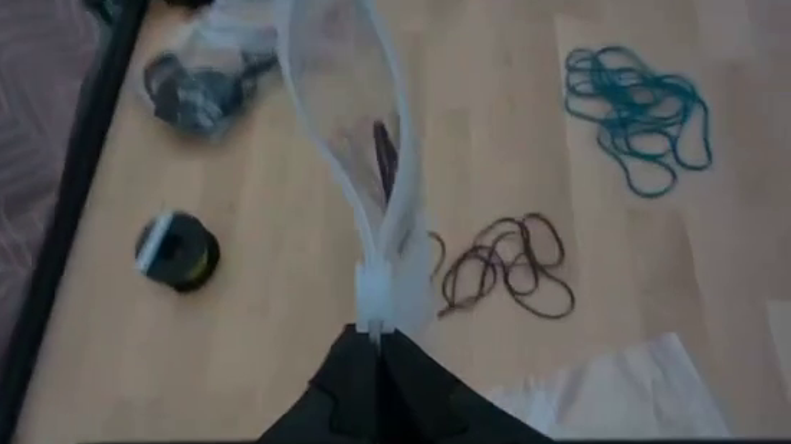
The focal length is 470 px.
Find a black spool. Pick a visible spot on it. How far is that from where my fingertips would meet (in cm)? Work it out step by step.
Where the fingertips would meet: at (376, 344), depth: about 11.0 cm
Black spool: at (176, 246), depth: about 41.0 cm
Ahead = object depth - fingertip depth = 41.0 - 11.0 = 30.0 cm
Right of the fingertips: about -14.9 cm
Down from the fingertips: about -3.3 cm
Distance = sqrt(ahead^2 + right^2 + down^2) = sqrt(30.0^2 + (-14.9)^2 + (-3.3)^2) = 33.7 cm
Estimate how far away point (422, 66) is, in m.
0.475
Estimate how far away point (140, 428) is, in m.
0.388
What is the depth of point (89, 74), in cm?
131.7
